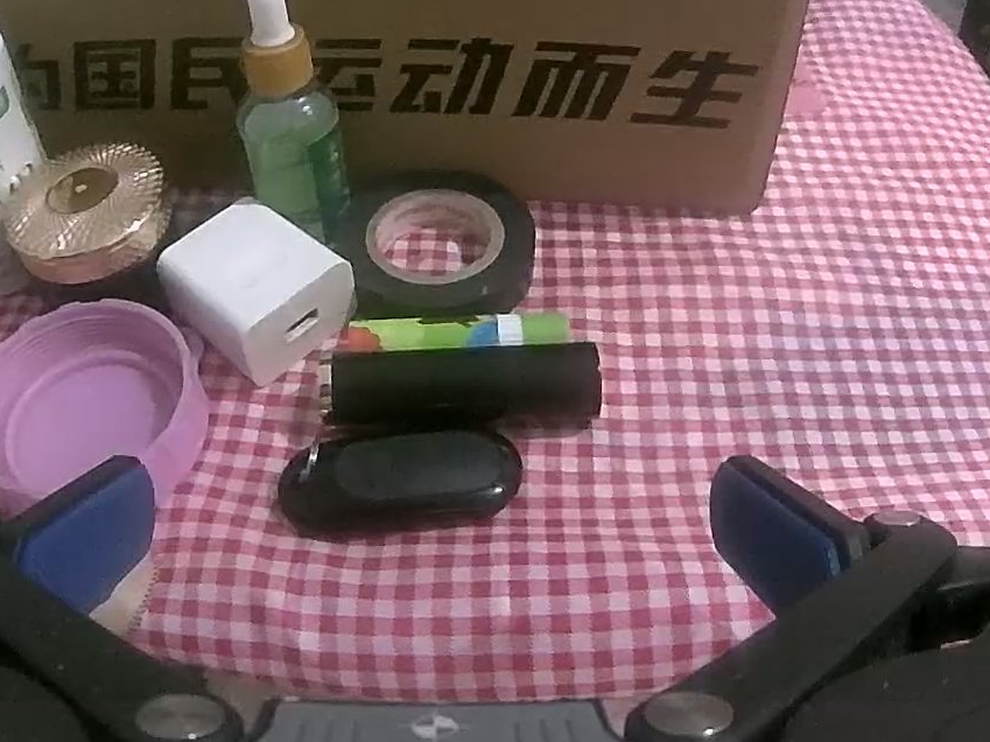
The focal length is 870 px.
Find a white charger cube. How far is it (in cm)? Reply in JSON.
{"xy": [257, 296], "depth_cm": 24.1}
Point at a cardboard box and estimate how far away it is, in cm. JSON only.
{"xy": [373, 46], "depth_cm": 26.3}
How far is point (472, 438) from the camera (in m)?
0.222
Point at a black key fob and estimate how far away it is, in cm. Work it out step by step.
Pixel: (402, 483)
Edges: (276, 493), (522, 469)
Size in pixels = sqrt((522 - 276)^2 + (493 - 469)^2) = 247 px
Actual size ≈ 6.3 cm
Depth = focal length * actual size / size in pixels = 870 * 6.3 / 247 = 22.2 cm
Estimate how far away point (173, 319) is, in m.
0.264
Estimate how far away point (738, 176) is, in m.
0.283
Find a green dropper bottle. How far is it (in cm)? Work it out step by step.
Pixel: (292, 127)
Edges: (236, 118), (335, 103)
Size in pixels = sqrt((335 - 236)^2 + (118 - 103)^2) = 100 px
Actual size ≈ 3.0 cm
Depth = focal length * actual size / size in pixels = 870 * 3.0 / 100 = 26.1 cm
